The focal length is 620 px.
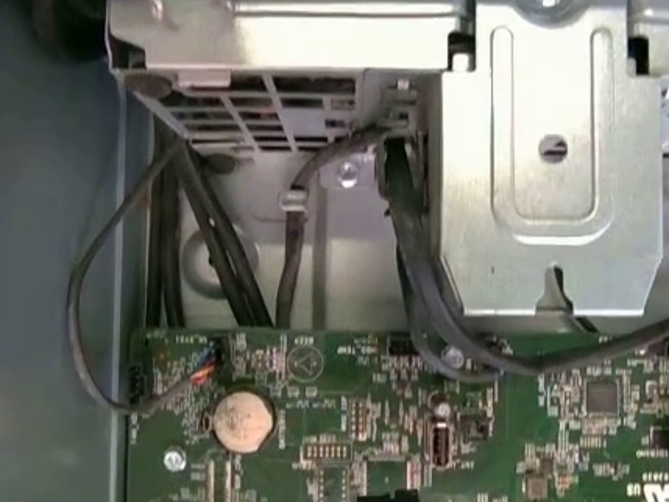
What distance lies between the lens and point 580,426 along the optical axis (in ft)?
0.68

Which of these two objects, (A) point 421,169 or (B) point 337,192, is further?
(B) point 337,192

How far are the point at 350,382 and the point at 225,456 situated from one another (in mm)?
49

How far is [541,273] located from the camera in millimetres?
131

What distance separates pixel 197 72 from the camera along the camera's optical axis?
140 millimetres

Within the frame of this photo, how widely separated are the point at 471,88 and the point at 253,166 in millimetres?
116

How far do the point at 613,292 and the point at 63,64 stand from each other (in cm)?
15.1

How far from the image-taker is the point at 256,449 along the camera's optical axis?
0.20 m

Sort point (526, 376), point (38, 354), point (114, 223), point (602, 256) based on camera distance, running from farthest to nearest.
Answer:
point (526, 376), point (114, 223), point (38, 354), point (602, 256)

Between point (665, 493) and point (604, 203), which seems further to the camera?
point (665, 493)

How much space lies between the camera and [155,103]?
6.48 inches

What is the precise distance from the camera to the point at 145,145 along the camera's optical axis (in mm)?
216

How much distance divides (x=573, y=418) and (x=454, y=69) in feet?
0.44

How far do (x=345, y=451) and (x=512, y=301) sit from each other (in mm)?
103

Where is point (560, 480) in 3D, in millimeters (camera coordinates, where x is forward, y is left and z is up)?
(207, -77, -79)

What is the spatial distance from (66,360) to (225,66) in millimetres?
93

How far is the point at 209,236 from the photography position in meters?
0.22

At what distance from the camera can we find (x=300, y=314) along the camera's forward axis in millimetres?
227

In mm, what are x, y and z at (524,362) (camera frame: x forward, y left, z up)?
(190, -59, -35)

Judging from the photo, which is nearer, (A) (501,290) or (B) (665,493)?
(A) (501,290)

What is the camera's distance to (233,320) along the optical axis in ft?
0.75

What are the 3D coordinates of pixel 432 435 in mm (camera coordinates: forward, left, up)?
(198, -32, -60)

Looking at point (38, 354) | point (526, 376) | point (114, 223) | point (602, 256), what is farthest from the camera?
point (526, 376)
